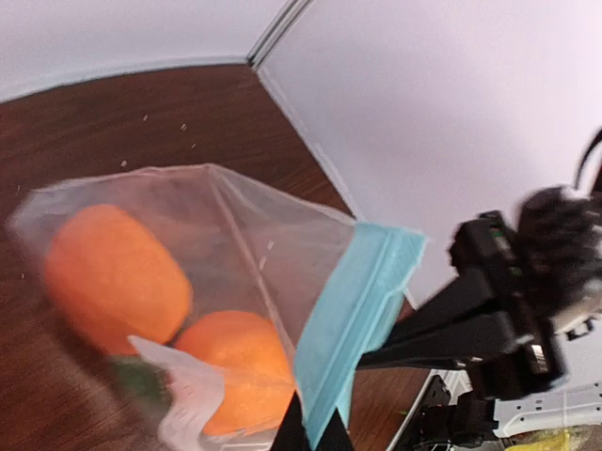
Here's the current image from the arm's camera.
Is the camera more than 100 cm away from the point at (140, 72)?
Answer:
no
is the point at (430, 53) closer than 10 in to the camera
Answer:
no
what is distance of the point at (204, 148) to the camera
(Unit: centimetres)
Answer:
approx. 42.7 cm
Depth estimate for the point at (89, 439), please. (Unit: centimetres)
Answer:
approx. 20.5 cm
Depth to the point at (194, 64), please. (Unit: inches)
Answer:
approx. 19.0 in
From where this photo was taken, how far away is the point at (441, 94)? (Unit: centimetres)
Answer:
approx. 44.7 cm
